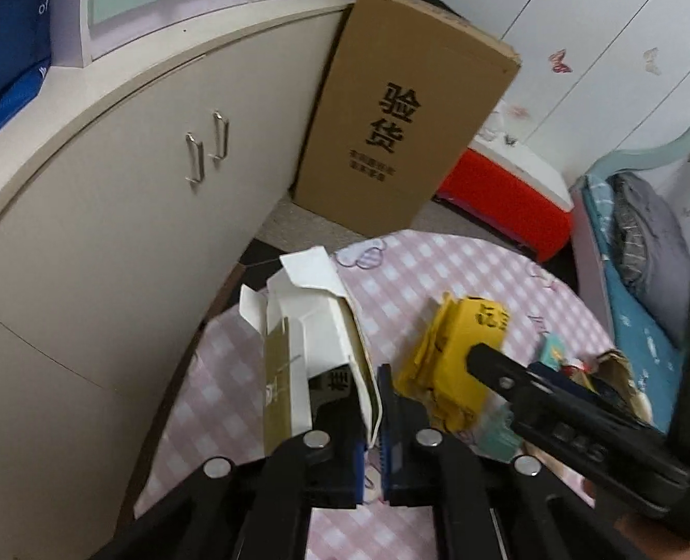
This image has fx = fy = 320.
distance from camera to the spot at (480, 276) ... 294mm
viewer distance to the spot at (379, 356) ... 225mm
the spot at (347, 467) → the pink checked table @ (416, 271) length ... 220mm
distance camera to the opened white carton ... 104mm
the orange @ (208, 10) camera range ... Not found
